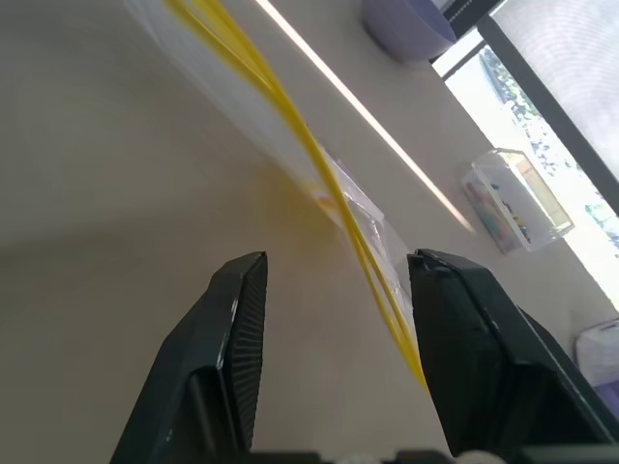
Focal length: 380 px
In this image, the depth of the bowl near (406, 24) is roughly 40 centimeters.
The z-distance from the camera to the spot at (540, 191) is 40 centimeters.
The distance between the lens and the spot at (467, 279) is 7 centimeters.
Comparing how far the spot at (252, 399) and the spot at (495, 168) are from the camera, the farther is the spot at (495, 168).
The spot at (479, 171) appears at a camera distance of 37 centimeters.
